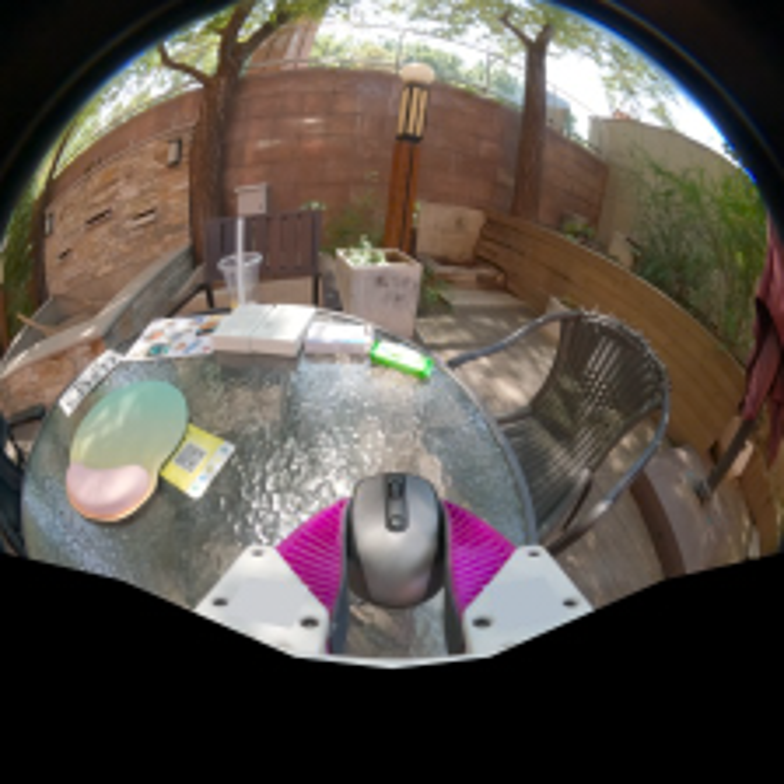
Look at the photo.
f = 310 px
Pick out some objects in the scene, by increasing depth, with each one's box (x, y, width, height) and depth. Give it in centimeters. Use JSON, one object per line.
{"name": "yellow QR code card", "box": [161, 424, 73, 73], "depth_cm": 29.3}
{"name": "bright green packet", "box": [371, 340, 63, 38], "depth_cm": 45.2}
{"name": "sticker sheet", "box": [126, 315, 98, 45], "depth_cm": 46.4}
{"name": "white box", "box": [304, 322, 70, 32], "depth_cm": 46.5}
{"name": "clear plastic cup", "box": [217, 252, 45, 56], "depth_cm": 48.9}
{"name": "black wicker chair", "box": [448, 312, 220, 241], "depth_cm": 73.4}
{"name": "brown slatted chair", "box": [168, 210, 154, 105], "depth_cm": 105.1}
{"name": "white planter", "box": [336, 248, 88, 92], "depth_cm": 173.0}

